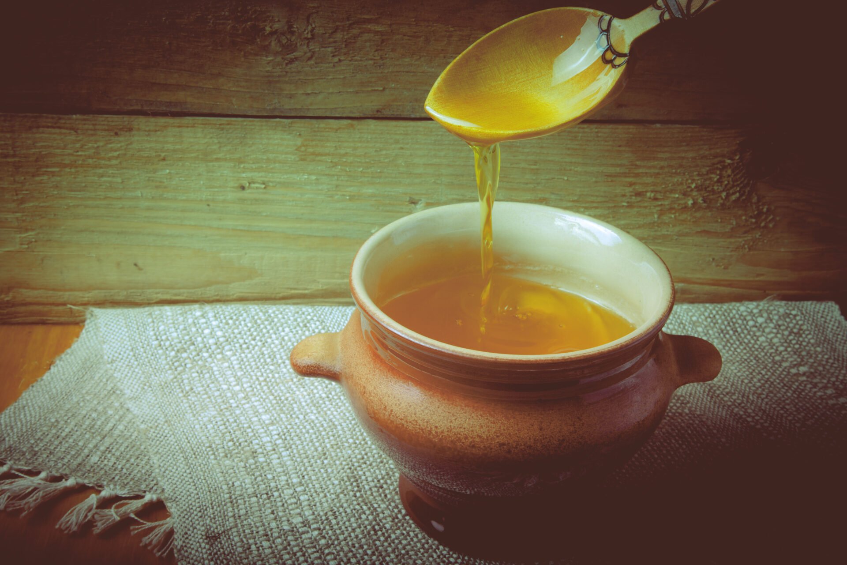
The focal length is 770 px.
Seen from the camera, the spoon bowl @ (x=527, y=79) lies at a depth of 317 millimetres.
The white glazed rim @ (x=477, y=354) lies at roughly 247 millimetres from the camera.
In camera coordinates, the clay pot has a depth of 257 millimetres.
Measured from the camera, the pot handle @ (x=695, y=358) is 296 millimetres away.
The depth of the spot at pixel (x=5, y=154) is 411 millimetres.
